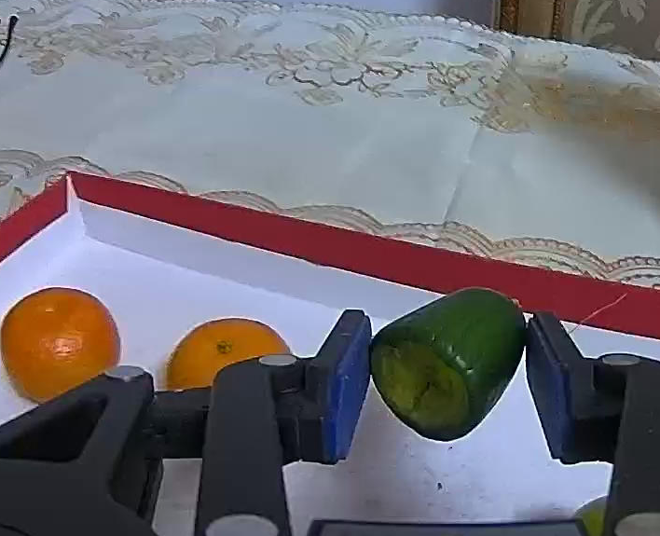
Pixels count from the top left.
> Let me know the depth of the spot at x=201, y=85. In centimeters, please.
45.8 centimeters
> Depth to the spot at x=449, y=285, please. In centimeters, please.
25.2 centimeters
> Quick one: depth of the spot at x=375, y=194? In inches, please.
13.6 inches
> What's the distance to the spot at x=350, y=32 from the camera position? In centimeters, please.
53.9 centimeters
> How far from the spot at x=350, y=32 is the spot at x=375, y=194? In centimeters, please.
24.6 centimeters
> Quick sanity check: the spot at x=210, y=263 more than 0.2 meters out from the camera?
yes
